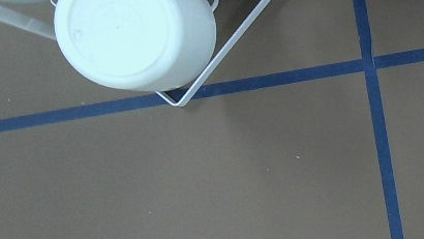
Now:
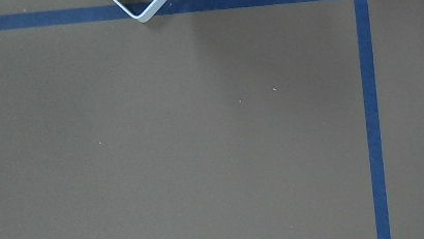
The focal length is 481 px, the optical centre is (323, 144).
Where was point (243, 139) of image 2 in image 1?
[272, 203]
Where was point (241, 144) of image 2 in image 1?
[271, 207]
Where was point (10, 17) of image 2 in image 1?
[72, 109]
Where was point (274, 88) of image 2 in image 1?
[297, 156]
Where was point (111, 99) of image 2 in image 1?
[157, 174]
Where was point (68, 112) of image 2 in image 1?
[122, 187]
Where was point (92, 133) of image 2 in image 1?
[143, 205]
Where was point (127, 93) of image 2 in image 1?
[171, 168]
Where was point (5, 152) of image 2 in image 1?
[72, 224]
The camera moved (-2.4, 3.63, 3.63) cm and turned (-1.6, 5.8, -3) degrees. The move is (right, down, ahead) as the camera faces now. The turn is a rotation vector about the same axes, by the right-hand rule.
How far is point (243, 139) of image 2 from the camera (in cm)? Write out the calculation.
Same point in image 1: (272, 203)
Lens distortion: small
Without the rotation = (272, 203) rotated by (1.6, -5.8, 3) degrees = (220, 186)
Parallax in y = 186 − 139 = 47 px
Pixels from centre = 186 − 144 = 42 px
Depth = (focal length × move down − pixels from centre × move ahead) ÷ parallax = (481 × 3.63 − 42 × 3.63) ÷ 47 = (1746.03 − 152.46) ÷ 47 = 1593.57 ÷ 47 = 33.9 cm
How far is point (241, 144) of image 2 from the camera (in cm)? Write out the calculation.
Same point in image 1: (271, 207)
Lens distortion: small
Without the rotation = (271, 207) rotated by (1.6, -5.8, 3) degrees = (218, 190)
Parallax in y = 190 − 144 = 46 px
Pixels from centre = 190 − 144 = 46 px
Depth = (focal length × move down − pixels from centre × move ahead) ÷ parallax = (481 × 3.63 − 46 × 3.63) ÷ 46 = (1746.03 − 166.98) ÷ 46 = 1579.05 ÷ 46 = 34.3 cm
